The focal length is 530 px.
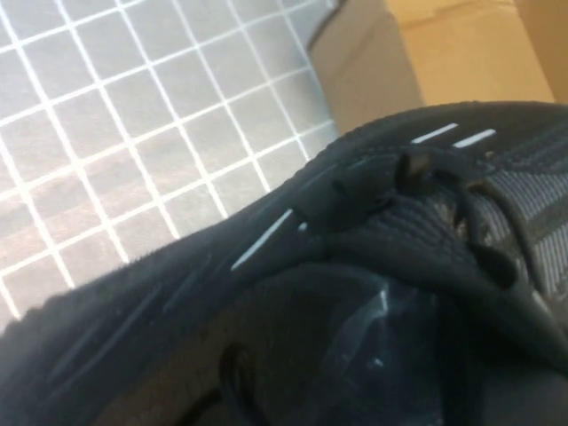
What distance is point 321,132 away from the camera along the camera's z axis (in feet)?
1.40

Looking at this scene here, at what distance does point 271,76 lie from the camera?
424mm

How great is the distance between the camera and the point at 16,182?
1.219 ft

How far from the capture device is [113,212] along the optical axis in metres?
0.38

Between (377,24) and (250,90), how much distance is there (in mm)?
126

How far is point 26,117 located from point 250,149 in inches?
6.32

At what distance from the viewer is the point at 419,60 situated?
44.8cm

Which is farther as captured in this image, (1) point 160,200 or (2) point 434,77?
(2) point 434,77

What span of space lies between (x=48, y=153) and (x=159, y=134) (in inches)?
3.06

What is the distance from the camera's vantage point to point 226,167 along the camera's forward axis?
16.01 inches

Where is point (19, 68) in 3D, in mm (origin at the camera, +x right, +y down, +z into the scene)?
(-182, -107, 382)

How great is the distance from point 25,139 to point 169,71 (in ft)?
0.38

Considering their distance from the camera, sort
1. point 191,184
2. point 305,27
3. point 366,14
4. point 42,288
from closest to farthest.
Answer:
point 366,14, point 42,288, point 191,184, point 305,27

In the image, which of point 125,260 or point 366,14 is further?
point 125,260

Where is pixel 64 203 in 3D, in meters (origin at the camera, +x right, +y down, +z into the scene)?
(-0.149, -0.011, 0.377)

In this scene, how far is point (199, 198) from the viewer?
39.9 cm

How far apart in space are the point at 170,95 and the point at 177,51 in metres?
0.04

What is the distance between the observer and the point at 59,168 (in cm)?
37.9

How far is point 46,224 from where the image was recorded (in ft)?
1.22

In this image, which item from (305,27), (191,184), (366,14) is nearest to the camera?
(366,14)

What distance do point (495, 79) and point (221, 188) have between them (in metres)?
0.26

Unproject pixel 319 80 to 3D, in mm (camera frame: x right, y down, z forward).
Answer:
(34, -111, 426)
